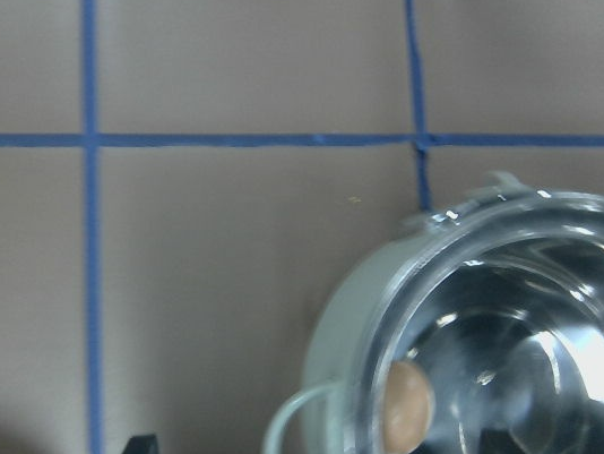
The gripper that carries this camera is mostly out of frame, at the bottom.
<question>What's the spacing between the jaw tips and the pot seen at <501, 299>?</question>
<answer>23.5 centimeters</answer>
